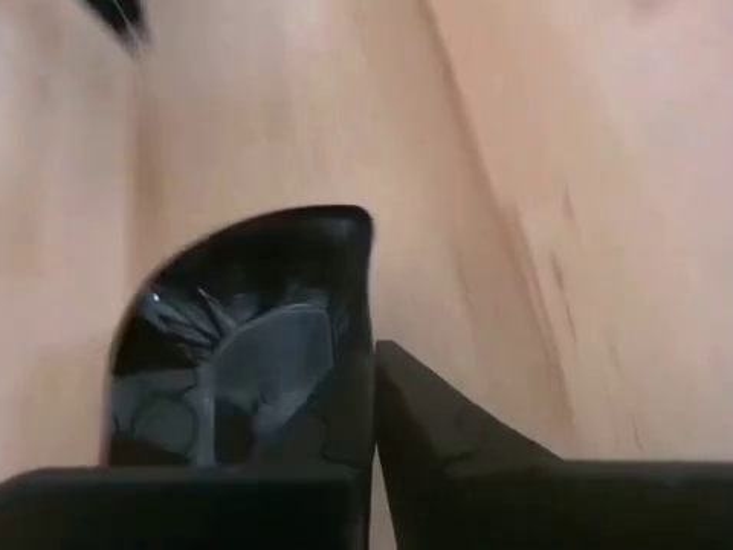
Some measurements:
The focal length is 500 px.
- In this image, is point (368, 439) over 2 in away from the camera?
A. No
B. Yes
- B
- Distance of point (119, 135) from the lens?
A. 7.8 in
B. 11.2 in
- A
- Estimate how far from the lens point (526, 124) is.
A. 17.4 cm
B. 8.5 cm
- A
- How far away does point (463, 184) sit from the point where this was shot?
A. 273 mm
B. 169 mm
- B
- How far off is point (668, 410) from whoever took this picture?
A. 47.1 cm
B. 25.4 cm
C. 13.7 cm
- C
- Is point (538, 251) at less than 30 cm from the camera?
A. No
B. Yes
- B
